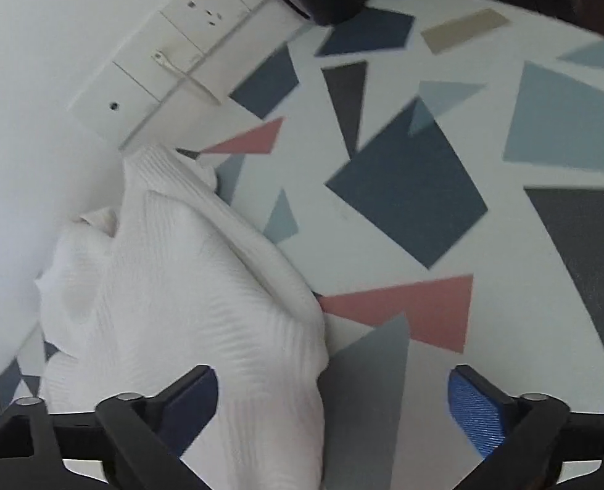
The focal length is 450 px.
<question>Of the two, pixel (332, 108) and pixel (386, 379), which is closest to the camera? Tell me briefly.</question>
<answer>Closer: pixel (386, 379)</answer>
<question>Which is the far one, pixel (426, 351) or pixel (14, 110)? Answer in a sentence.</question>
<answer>I think pixel (14, 110).</answer>
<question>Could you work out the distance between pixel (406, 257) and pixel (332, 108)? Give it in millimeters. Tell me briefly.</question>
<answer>About 206mm, straight-line.</answer>
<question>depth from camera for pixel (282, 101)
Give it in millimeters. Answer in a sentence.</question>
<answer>It's roughly 522mm from the lens.</answer>
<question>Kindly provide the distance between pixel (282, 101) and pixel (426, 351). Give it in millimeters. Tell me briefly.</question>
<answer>roughly 351mm</answer>
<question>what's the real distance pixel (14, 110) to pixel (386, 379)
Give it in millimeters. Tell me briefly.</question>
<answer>Best guess: 554mm.</answer>
